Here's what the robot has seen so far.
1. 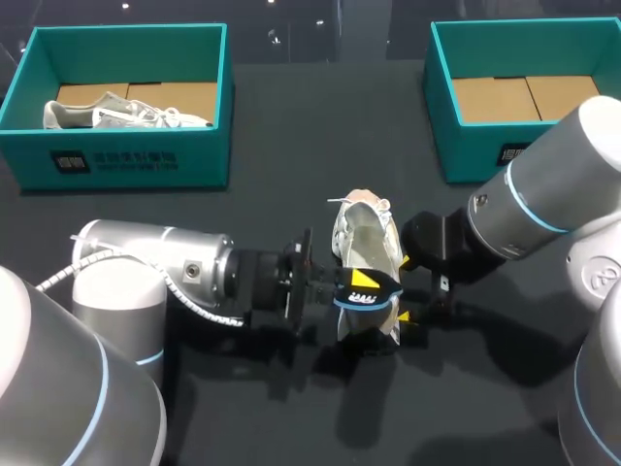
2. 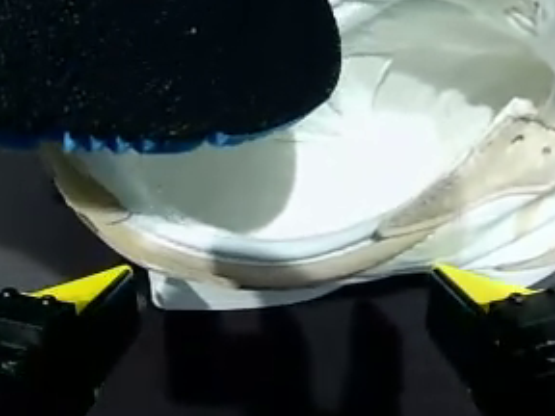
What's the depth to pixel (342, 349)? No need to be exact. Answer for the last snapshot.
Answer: approximately 0.17 m
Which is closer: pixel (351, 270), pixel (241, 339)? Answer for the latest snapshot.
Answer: pixel (351, 270)
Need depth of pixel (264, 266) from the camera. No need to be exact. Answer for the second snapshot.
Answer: approximately 0.10 m
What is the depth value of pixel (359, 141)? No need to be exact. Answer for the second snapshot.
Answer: approximately 0.16 m
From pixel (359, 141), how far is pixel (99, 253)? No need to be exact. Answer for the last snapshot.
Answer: approximately 0.13 m
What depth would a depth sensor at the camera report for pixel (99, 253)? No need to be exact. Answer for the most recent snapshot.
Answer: approximately 0.18 m
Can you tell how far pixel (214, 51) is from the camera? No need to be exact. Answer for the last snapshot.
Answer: approximately 0.07 m
